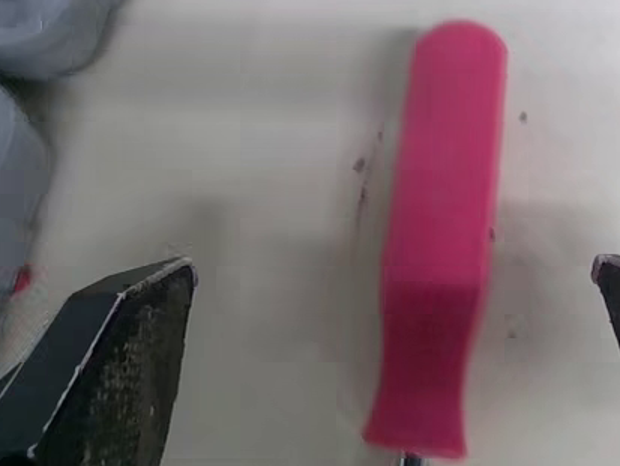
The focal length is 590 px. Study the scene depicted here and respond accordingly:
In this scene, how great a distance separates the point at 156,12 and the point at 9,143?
0.051m

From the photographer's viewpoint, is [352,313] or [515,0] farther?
[515,0]

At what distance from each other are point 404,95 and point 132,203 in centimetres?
6.5

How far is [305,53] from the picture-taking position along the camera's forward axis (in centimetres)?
13.9

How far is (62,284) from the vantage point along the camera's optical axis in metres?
0.127

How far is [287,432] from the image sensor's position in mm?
109

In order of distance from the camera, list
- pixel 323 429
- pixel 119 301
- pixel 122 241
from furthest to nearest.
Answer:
pixel 122 241 > pixel 323 429 > pixel 119 301

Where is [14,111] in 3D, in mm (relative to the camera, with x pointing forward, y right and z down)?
(125, -63, -26)

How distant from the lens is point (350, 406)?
109 millimetres

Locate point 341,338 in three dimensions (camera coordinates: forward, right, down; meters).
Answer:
(0.114, 0.006, 0.021)

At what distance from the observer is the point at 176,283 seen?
96 mm

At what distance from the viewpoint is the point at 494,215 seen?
11.6 centimetres

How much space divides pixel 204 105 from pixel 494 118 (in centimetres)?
6.6

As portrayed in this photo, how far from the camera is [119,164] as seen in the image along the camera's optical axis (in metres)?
0.135

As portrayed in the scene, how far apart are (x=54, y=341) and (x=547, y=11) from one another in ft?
0.412

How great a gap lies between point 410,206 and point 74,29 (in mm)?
89

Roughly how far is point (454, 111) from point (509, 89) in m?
0.017

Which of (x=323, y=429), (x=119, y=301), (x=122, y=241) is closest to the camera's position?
(x=119, y=301)

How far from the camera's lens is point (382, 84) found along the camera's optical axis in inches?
5.23

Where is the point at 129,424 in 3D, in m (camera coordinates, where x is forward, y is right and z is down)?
(0.071, -0.022, 0.023)

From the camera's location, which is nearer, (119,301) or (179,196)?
(119,301)

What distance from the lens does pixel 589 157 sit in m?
0.120
